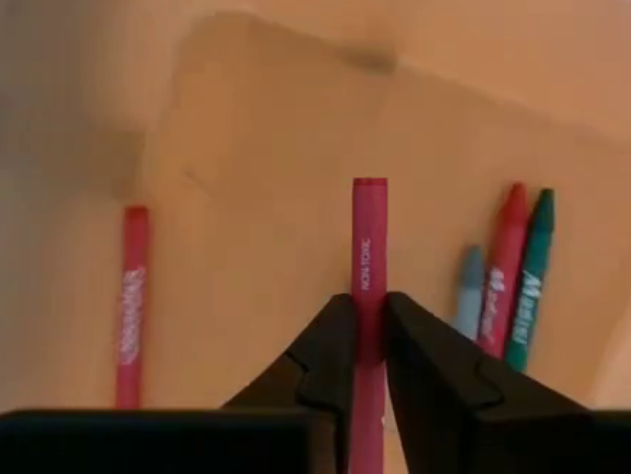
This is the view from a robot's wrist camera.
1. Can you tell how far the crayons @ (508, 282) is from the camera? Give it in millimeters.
145 mm
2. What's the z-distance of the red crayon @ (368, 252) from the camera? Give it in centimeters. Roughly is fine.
10 cm
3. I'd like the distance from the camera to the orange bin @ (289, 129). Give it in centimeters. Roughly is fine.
14 cm
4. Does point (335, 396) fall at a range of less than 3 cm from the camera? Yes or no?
no
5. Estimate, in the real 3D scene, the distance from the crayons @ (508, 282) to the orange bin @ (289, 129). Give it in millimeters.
83 mm
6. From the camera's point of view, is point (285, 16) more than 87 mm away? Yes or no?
yes
